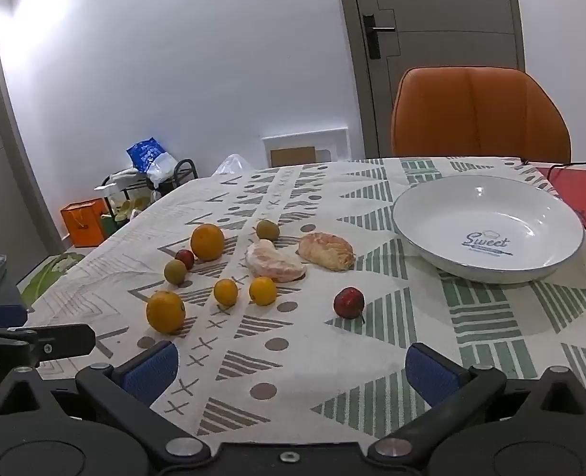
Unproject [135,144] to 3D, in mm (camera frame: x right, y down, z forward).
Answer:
(-930, -565, 1924)

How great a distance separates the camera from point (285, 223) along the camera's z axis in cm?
44.8

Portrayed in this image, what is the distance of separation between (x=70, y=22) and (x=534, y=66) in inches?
108.58

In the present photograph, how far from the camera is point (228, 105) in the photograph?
73.22 inches

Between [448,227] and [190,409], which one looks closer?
[190,409]

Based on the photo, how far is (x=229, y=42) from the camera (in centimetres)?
167.8

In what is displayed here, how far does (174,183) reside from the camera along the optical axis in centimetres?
206.1

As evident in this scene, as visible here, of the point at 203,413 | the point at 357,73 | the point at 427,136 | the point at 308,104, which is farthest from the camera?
the point at 308,104

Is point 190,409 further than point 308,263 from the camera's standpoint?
No

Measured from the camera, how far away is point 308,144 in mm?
1840

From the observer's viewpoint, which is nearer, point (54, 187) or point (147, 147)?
point (147, 147)

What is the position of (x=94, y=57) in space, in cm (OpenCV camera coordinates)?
(-128.8, -120.1, 184.8)

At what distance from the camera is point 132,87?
1917 millimetres

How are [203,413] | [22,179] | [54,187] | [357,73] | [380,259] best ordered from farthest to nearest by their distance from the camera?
[54,187] → [22,179] → [357,73] → [380,259] → [203,413]

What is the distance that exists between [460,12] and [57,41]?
8.249 feet

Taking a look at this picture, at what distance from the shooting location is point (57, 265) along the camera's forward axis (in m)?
2.268

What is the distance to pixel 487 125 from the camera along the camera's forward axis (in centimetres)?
77.4

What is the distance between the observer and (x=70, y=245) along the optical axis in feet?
8.349

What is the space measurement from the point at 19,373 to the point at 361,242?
34.9cm

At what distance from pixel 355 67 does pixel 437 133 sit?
1035 millimetres

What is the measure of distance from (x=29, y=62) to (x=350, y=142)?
8.165 feet

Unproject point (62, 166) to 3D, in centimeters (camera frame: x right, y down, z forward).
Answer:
(-178.8, -58.7, 232.0)

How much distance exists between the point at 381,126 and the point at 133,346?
1.692 metres
